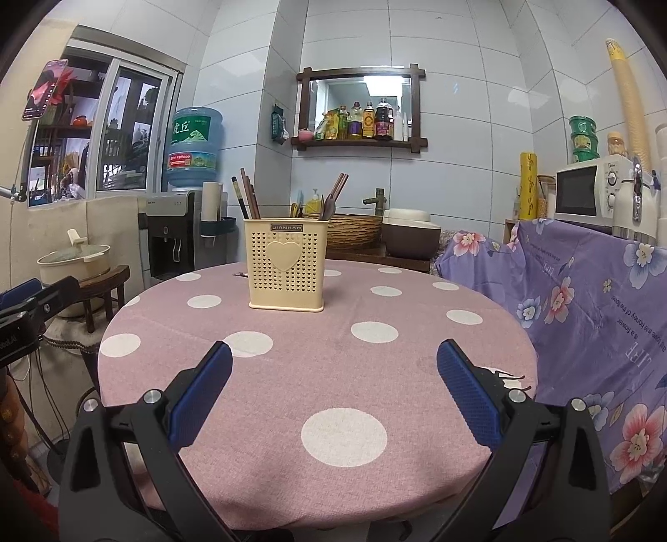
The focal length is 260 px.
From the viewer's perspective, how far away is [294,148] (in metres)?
1.45

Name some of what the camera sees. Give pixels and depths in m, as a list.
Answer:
- cream perforated utensil holder (287, 264): 0.422 m
- tabletop (334, 367): 0.287 m

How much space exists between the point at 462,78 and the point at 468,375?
1713 mm

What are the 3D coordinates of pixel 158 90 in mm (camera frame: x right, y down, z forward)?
(-954, -971, 877)

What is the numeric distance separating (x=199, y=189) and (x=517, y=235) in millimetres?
1525

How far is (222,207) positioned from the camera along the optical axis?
1160 millimetres

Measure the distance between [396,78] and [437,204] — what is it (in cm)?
82.0

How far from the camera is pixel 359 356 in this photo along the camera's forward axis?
1.025ft

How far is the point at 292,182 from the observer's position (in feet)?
4.92

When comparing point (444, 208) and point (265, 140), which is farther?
point (444, 208)

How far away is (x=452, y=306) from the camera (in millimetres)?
487

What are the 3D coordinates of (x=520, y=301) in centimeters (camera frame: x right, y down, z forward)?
(75.2, 13.0, 83.5)

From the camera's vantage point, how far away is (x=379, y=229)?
112.1 centimetres

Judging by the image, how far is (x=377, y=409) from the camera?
21.7 cm

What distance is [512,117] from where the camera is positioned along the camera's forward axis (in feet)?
3.46

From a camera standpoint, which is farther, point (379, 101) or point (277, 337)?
point (379, 101)

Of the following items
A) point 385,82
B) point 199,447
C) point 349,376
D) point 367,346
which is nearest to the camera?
point 199,447

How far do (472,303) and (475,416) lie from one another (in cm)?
49.6
